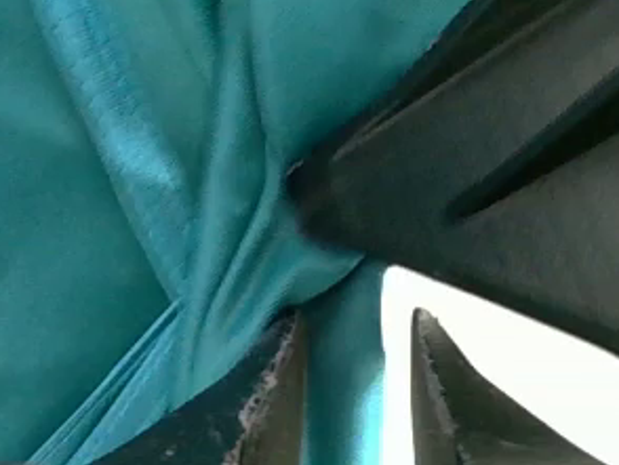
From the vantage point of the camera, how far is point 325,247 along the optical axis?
0.142m

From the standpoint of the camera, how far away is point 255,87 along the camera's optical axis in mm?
138

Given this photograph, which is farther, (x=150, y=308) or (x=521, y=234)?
(x=150, y=308)

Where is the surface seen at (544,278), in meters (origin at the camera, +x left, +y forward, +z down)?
(-0.032, 0.110, 0.006)

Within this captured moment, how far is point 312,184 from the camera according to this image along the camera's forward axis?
139 millimetres

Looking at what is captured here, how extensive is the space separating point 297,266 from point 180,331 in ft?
0.075

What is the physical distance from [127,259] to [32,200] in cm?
1.8

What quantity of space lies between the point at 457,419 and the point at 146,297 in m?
0.064

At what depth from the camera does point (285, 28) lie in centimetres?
13.3

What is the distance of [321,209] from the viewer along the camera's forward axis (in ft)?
0.453

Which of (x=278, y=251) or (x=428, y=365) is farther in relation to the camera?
(x=278, y=251)

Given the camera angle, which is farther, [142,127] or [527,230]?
[142,127]

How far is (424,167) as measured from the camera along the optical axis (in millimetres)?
126

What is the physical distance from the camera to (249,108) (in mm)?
140

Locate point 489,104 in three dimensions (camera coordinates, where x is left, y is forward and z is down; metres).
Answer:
(-0.027, 0.120, -0.019)

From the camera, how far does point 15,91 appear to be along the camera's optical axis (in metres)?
0.125

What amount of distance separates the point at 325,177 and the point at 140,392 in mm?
47

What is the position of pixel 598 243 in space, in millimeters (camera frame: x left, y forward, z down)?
(-38, 105, 1)

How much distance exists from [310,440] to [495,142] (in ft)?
0.227

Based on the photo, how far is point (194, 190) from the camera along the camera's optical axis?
140mm
